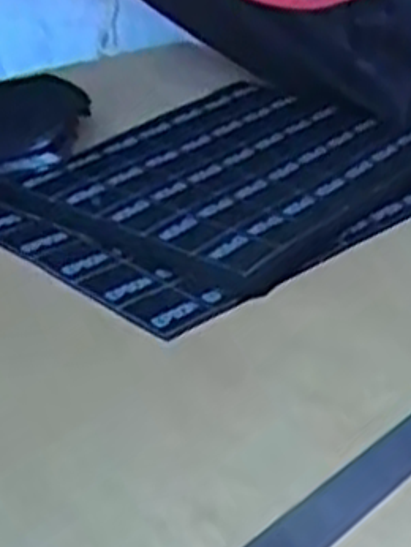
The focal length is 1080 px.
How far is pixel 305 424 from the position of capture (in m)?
0.527

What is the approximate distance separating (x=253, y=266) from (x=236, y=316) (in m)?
0.051

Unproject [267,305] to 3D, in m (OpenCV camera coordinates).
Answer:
(0.036, 0.019, 0.628)

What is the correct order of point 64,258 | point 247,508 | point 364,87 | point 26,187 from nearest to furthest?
point 247,508 < point 64,258 < point 26,187 < point 364,87

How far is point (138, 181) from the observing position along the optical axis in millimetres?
755

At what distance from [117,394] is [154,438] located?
0.105ft

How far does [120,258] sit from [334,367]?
0.170 meters

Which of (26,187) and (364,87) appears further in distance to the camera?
(364,87)

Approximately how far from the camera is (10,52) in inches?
51.75

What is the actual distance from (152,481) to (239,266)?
20.2 centimetres

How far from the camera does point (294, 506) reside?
18.97 inches

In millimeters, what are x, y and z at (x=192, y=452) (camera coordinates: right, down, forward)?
(-6, 82, 501)

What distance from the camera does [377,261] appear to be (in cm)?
68.2

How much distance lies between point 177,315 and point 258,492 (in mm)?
163

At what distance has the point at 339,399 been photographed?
1.797 feet

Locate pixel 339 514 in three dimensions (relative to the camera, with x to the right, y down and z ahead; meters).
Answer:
(0.059, 0.106, 0.480)

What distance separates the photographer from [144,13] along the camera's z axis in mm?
1154

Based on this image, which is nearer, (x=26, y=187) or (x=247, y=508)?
(x=247, y=508)

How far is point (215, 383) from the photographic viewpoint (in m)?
0.549

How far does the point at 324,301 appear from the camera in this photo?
2.081ft

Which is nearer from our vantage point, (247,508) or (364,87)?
(247,508)

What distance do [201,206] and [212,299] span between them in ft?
0.381

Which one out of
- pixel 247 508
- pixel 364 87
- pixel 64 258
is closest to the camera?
pixel 247 508
